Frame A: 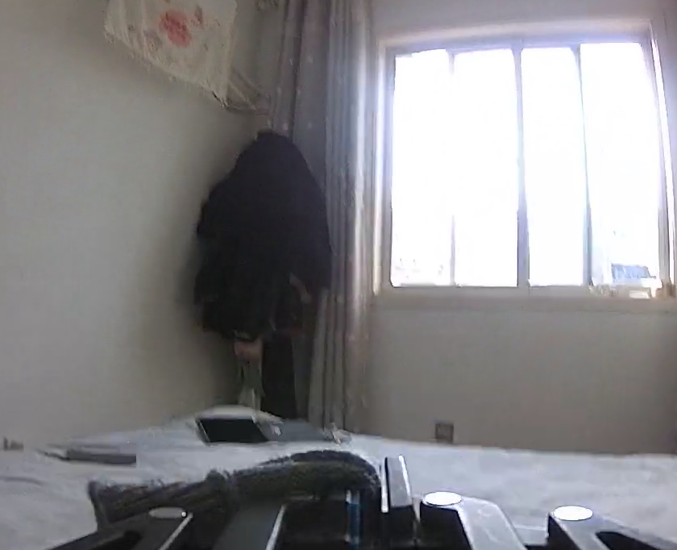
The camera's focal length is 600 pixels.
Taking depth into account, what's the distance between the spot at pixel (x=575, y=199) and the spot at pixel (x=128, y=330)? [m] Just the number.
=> 2.02
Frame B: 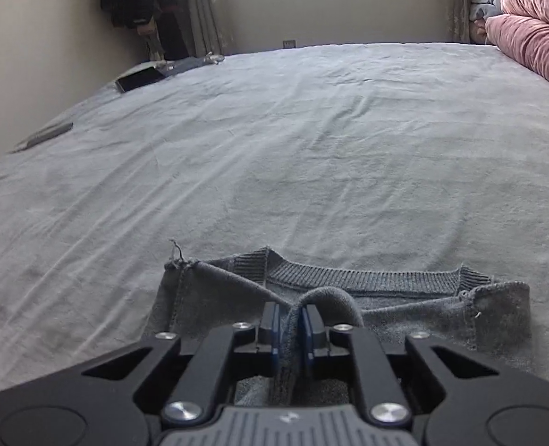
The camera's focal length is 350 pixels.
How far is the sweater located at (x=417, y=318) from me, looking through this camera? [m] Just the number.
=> 0.19
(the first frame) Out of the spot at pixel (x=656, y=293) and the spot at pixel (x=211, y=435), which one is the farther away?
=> spot at pixel (x=656, y=293)
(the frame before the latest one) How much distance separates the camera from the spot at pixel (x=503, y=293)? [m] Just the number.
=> 2.56
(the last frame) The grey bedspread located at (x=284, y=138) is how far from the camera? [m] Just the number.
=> 0.48
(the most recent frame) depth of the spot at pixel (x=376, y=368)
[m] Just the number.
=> 0.07
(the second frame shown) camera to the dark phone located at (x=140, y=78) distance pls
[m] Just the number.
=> 1.20
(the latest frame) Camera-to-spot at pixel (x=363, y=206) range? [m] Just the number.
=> 0.33
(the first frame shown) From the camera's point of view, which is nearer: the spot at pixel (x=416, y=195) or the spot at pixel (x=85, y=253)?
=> spot at pixel (x=85, y=253)
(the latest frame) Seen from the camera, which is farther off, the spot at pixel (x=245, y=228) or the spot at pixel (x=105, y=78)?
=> spot at pixel (x=105, y=78)
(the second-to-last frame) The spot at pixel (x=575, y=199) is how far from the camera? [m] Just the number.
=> 2.59
